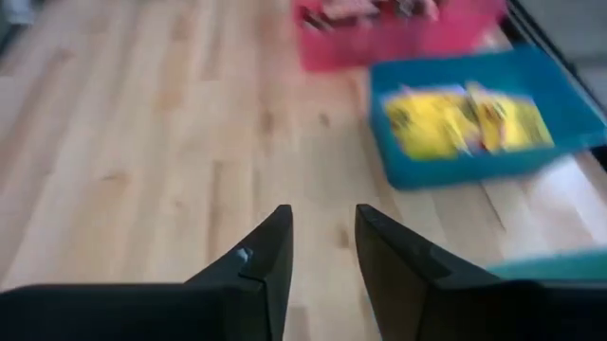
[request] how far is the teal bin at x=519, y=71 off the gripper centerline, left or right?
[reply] right: 22.4 cm
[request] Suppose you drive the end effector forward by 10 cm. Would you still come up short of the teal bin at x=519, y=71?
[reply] yep
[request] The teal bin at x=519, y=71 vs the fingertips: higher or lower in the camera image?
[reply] higher
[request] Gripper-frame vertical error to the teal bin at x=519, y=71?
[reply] up: 3.9 cm
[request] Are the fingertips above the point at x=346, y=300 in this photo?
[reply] yep
